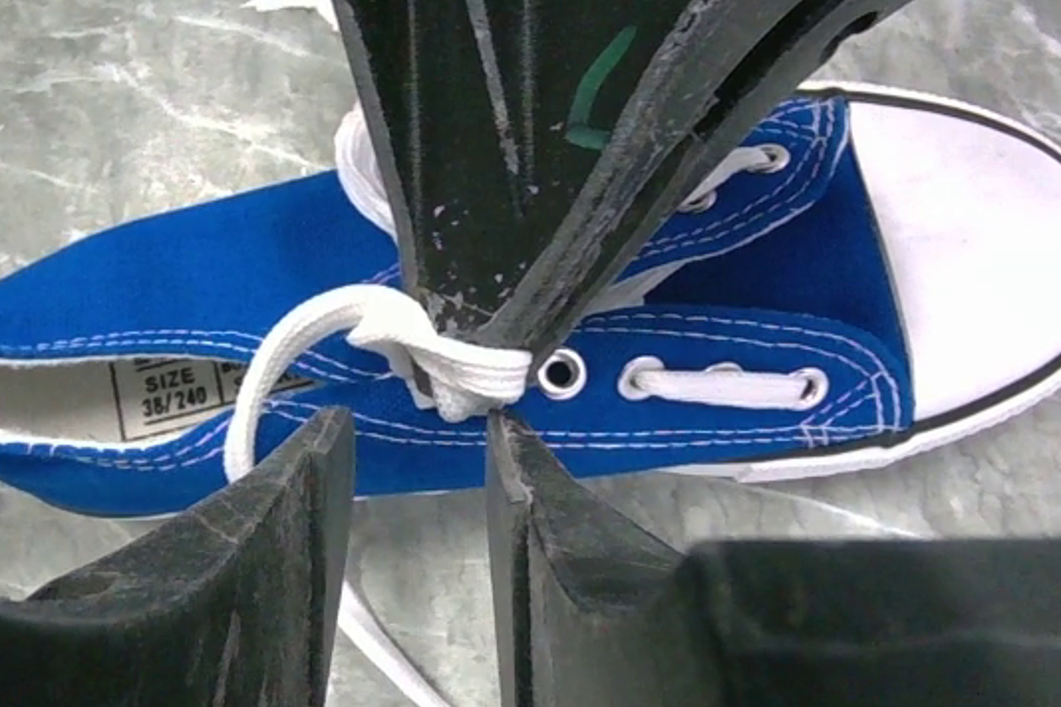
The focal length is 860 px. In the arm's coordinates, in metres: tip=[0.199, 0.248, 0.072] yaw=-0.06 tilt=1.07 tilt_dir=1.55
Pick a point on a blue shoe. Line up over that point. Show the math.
Blue shoe: pixel (859, 308)
Going straight down, the gripper lands at: (426, 439)
Error right in the image ≈ 0.085 m
Error up in the image ≈ 0.026 m
Image right, in the arm's axes = (cos(yaw), sin(yaw)) = (cos(-0.06), sin(-0.06)) = (0.998, -0.060)
Image up, in the arm's axes = (-sin(yaw), cos(yaw)) = (0.060, 0.998)
Move = error right × image right + error up × image up = 0.085 × (0.998, -0.060) + 0.026 × (0.060, 0.998) = (0.086, 0.021) m
Goal = tip + move = (0.199, 0.248) + (0.086, 0.021) = (0.285, 0.269) m
Length of the move = √(0.086² + 0.021²) = 0.089 m
Lined up before moving (within 0.02 m)? 0.089 ≥ 0.02, so no
